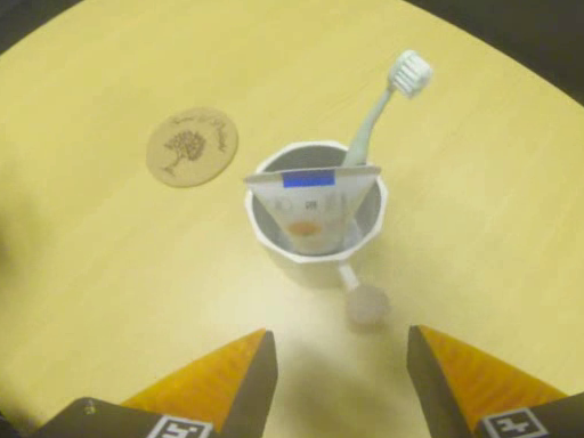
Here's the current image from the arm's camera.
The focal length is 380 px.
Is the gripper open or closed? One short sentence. The gripper is open.
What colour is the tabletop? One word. Yellow
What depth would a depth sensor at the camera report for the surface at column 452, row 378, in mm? 103
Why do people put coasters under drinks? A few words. To protect the table surface
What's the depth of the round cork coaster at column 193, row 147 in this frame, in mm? 338
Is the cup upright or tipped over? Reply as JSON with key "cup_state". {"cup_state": "upright"}
